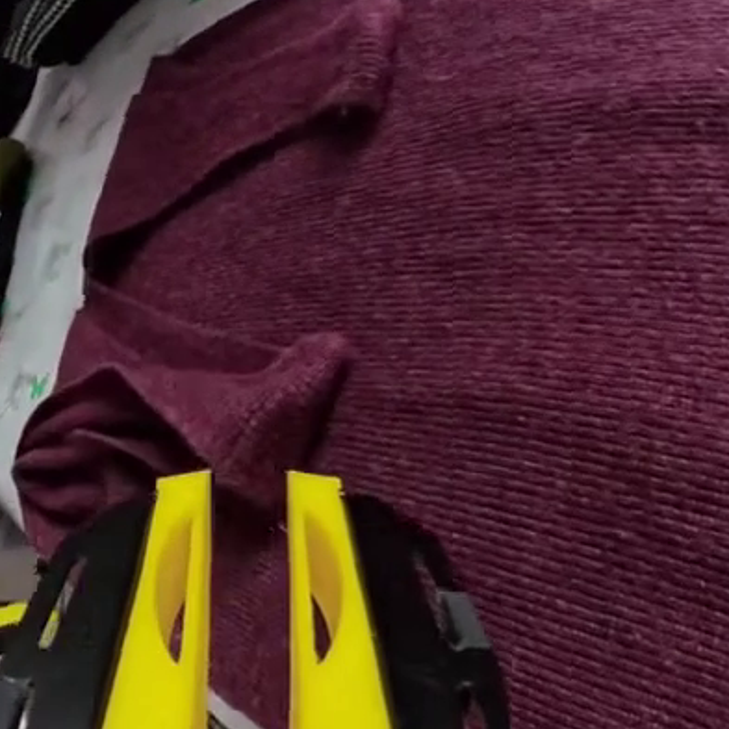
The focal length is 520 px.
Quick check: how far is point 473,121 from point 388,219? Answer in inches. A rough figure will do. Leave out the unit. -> 2
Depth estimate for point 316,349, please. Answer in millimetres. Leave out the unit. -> 234
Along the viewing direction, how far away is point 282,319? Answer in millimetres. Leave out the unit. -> 260
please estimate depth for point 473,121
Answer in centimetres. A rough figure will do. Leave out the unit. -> 23
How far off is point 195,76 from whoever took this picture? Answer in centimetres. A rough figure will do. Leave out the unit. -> 37
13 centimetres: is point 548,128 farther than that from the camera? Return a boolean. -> True
